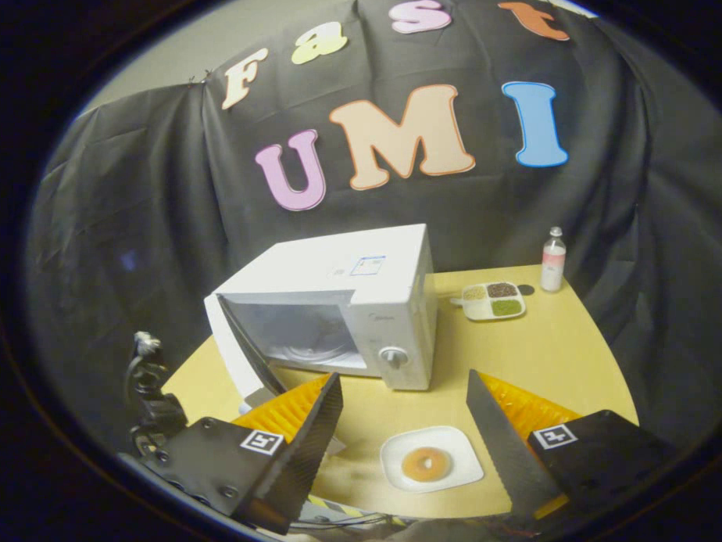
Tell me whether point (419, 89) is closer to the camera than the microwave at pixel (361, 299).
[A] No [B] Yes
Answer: A
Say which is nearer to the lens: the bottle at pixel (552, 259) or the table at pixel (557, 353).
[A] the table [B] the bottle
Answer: A
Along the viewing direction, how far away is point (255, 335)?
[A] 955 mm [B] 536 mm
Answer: B
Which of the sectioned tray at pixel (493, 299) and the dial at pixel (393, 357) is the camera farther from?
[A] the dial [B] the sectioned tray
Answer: B
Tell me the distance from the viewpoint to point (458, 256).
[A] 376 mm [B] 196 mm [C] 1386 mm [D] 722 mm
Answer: D
